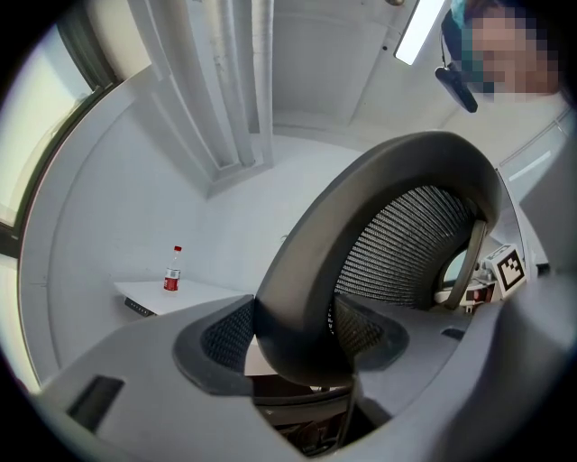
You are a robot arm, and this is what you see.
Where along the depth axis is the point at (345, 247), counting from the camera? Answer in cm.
7.6 centimetres from the camera.
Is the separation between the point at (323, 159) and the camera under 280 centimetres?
yes
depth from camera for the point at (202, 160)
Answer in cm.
Approximately 93.7 centimetres.
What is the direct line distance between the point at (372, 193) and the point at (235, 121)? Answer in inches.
I get 44.9 inches.
